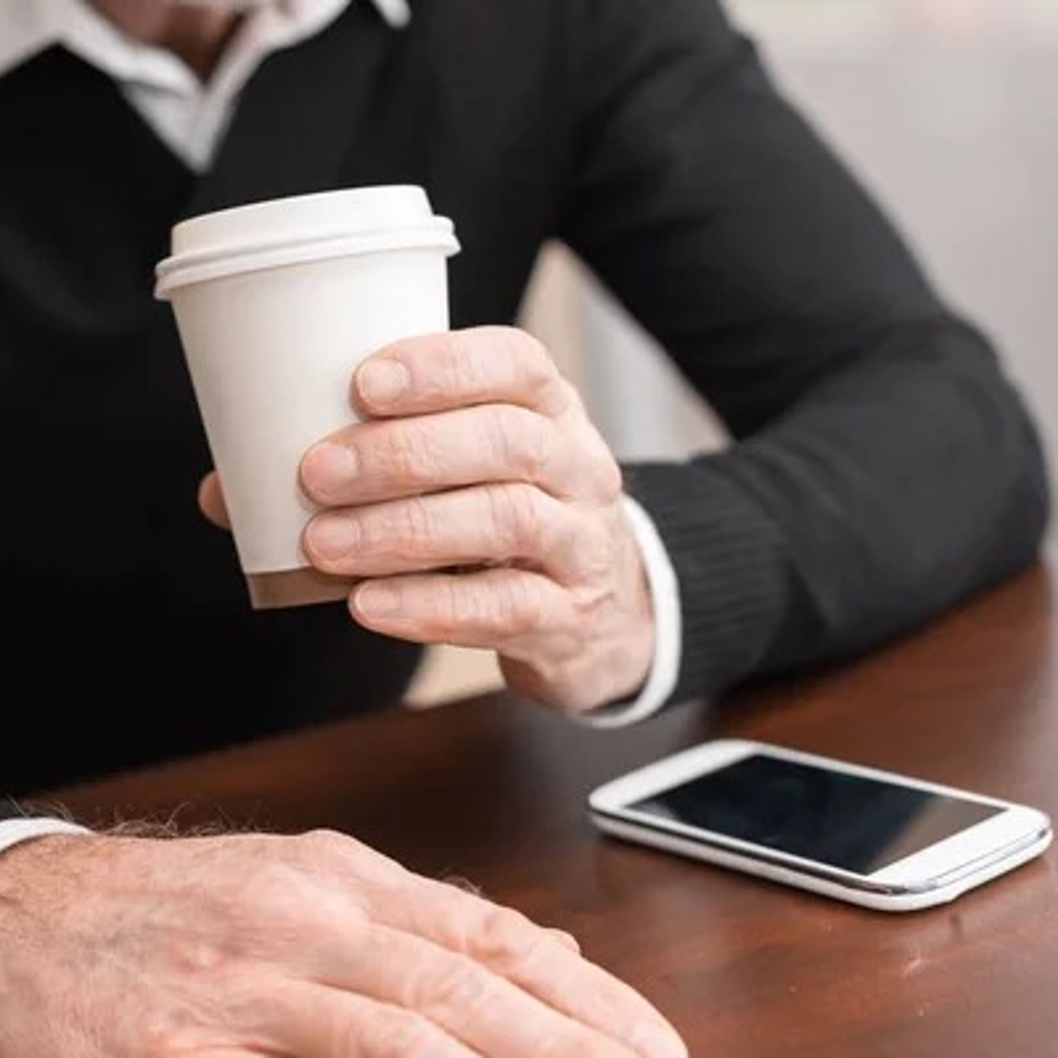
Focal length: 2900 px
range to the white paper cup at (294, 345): 77 cm.
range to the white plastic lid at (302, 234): 75 cm.
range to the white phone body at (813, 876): 78 cm.
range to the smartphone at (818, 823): 81 cm.
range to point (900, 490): 102 cm.
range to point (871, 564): 98 cm.
